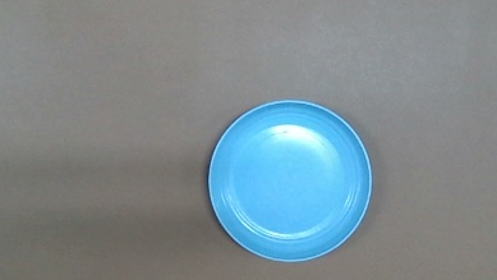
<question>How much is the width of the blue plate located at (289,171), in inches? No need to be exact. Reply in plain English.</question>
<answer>8 inches</answer>
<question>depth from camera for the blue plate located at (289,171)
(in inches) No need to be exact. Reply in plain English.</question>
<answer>24 inches, roughly.</answer>
